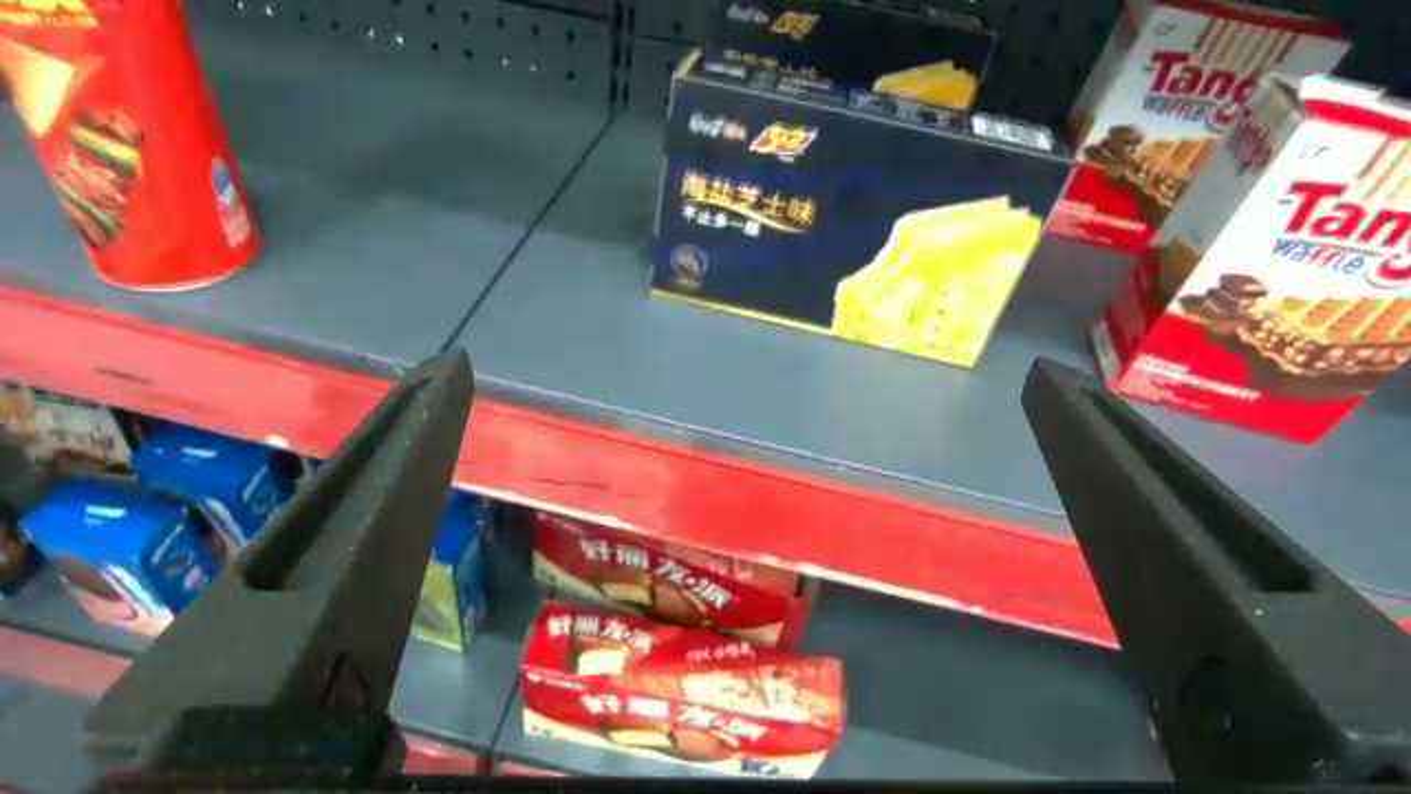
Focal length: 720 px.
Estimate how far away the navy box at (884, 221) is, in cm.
29.8
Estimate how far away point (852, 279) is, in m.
0.32
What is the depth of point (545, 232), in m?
0.37
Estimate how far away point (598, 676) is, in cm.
50.5
